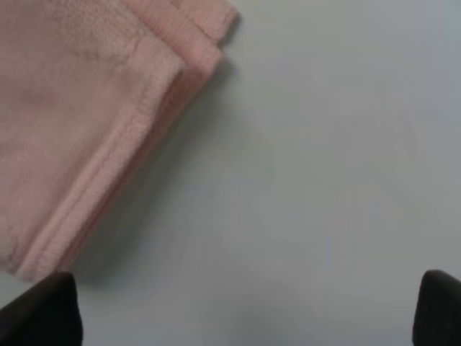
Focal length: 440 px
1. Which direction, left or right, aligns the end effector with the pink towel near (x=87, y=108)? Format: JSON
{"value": "left"}
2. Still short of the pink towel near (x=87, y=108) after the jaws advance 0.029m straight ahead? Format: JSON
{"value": true}
